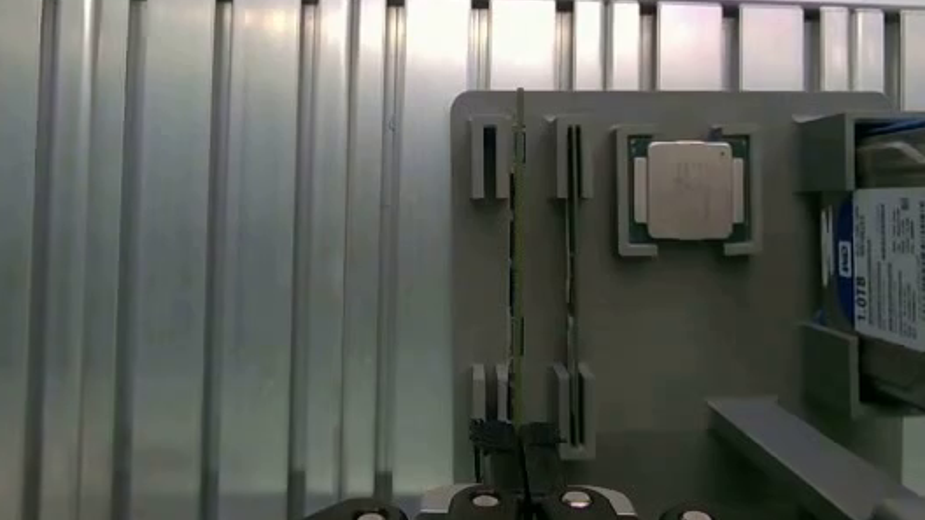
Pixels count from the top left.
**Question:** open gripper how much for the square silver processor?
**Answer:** about 3.8 centimeters

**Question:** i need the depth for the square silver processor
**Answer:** about 30.0 centimeters

